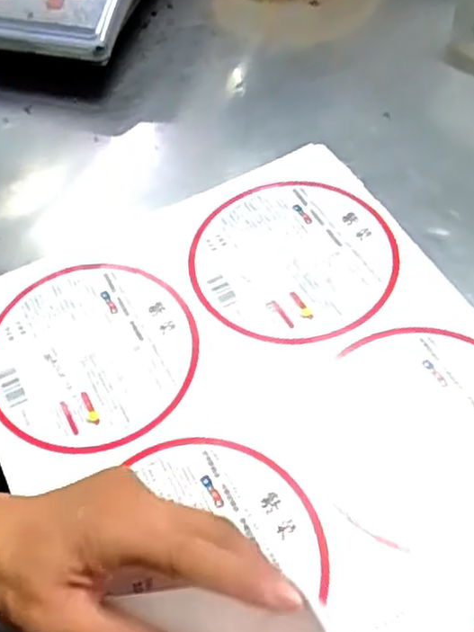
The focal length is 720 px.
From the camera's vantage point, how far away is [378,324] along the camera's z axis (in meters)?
0.48

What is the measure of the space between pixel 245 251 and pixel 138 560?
273mm

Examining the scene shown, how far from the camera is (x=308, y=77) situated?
67.1 cm

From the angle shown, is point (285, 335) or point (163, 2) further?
point (163, 2)

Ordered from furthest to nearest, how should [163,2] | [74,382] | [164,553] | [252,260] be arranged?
[163,2] → [252,260] → [74,382] → [164,553]

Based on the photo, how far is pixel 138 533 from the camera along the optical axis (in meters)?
0.32

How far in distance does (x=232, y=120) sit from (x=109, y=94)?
0.12 meters

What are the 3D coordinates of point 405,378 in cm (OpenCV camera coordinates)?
(10.6, 3.9, 46.4)

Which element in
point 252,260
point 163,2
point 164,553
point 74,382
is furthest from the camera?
point 163,2

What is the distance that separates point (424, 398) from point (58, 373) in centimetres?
23.8

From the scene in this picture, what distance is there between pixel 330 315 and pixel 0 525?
252mm

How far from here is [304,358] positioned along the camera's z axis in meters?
0.48

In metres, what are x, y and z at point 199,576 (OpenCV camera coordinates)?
(-0.016, 0.107, 0.296)

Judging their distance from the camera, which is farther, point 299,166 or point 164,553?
point 299,166

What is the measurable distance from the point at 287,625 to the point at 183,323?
0.23 m

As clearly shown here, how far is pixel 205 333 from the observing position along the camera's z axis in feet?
1.63

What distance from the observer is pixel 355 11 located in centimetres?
76.6

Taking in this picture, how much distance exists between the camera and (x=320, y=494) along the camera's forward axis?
0.42 metres

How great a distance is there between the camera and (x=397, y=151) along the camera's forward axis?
0.60m

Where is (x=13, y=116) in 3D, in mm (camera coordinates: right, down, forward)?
(-205, -183, 654)

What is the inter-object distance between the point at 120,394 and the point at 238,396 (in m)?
0.08

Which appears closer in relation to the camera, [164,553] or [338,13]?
[164,553]

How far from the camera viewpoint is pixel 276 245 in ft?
1.74
